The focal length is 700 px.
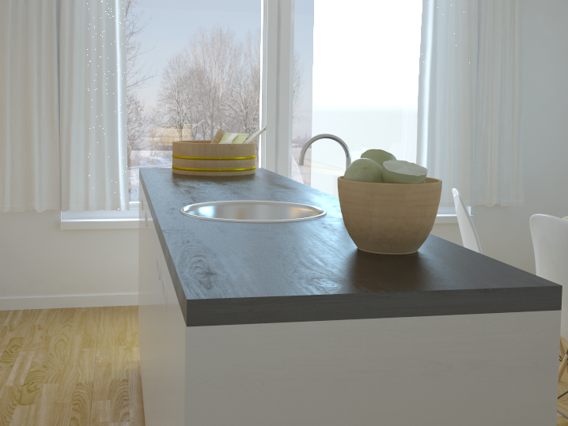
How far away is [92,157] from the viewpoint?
4140mm

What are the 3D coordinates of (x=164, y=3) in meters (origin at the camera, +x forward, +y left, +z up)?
(4.31, 0.76, 1.32)

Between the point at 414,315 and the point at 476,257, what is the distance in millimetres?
322

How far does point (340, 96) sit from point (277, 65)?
0.48 meters

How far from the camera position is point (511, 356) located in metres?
1.15

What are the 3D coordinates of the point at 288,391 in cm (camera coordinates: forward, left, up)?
(107, -1, -26)

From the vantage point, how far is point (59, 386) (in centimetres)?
313

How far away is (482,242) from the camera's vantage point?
494 centimetres

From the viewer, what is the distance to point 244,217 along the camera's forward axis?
2102 millimetres

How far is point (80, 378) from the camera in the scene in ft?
10.6

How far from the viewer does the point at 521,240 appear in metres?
5.02

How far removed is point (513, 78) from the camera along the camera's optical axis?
477cm

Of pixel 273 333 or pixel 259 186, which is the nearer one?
pixel 273 333

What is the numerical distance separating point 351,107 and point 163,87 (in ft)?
4.14

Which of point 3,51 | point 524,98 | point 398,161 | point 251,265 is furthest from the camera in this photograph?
point 524,98

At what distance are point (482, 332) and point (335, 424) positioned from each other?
272 millimetres

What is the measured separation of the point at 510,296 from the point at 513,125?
155 inches

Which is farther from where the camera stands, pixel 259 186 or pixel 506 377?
pixel 259 186

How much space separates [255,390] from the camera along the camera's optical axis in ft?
3.46

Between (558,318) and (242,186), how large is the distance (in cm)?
156

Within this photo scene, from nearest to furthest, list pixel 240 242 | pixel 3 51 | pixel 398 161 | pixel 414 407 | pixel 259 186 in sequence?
pixel 414 407
pixel 398 161
pixel 240 242
pixel 259 186
pixel 3 51

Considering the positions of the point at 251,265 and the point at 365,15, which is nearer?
the point at 251,265

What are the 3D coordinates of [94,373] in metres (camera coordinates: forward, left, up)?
(3.29, 0.88, -0.74)
